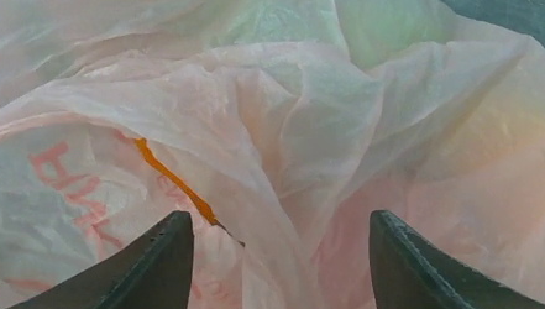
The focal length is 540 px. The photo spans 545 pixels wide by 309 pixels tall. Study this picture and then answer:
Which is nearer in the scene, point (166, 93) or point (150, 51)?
point (166, 93)

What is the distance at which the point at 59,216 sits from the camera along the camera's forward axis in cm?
19.4

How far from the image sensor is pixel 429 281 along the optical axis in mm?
92

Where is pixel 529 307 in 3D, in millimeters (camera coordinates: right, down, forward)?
(39, 23, 80)

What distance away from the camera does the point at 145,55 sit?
18.4cm

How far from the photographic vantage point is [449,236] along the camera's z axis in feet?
0.658

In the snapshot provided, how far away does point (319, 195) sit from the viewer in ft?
0.566

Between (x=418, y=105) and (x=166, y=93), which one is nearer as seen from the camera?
(x=166, y=93)

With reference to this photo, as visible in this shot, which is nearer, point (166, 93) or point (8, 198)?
point (166, 93)

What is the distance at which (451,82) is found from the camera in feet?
0.620

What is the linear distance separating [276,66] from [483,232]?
10.1 cm

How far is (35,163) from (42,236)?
28 millimetres

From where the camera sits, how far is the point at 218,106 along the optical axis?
15.6cm

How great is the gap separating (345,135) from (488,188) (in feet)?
0.222

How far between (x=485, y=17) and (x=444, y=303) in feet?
0.826

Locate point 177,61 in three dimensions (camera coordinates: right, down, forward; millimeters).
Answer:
(-31, -31, 176)

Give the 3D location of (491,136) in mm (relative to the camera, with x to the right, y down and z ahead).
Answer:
(83, -7, 200)

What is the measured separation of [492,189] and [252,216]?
0.099m

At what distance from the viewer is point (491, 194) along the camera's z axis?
0.198 metres

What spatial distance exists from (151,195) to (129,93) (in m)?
0.054

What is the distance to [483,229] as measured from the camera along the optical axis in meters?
0.197
